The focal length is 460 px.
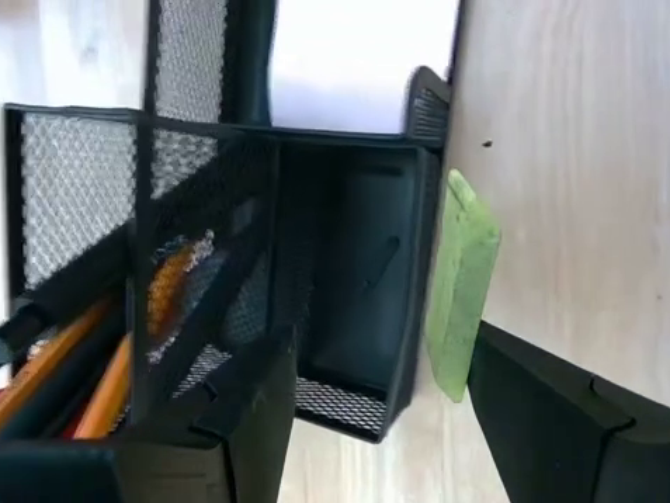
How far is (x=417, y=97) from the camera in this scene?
0.135m

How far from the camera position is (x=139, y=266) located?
112 millimetres

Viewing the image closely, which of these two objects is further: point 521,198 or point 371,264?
point 371,264

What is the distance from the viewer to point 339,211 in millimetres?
192

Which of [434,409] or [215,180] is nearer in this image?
[215,180]

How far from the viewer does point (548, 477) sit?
0.071m

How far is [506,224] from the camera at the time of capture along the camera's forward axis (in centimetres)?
16.6

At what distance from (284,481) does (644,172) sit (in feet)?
0.665

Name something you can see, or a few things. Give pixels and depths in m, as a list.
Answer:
- organizer (77, 181): 0.121 m

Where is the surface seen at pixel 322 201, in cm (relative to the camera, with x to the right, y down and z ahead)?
(-0.5, -2.1, 19.3)

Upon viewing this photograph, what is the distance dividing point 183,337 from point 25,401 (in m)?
0.044

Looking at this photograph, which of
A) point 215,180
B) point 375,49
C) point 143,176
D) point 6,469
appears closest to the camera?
point 6,469

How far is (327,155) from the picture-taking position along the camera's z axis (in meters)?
0.190

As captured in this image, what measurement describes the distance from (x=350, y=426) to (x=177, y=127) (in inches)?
4.65

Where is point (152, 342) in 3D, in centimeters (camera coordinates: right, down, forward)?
(-5.0, 2.5, 12.4)

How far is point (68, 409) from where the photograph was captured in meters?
0.123

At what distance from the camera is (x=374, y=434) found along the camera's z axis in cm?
16.2
